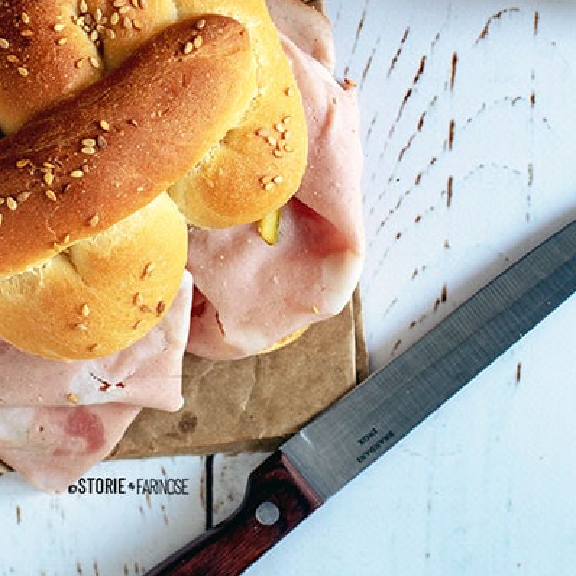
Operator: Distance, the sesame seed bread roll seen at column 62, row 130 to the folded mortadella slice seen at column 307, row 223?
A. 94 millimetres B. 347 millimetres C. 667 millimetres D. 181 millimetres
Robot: A
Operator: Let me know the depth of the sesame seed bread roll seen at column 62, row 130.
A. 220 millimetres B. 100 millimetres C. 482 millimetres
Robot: C
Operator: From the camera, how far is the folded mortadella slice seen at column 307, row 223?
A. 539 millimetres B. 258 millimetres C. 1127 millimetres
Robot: A
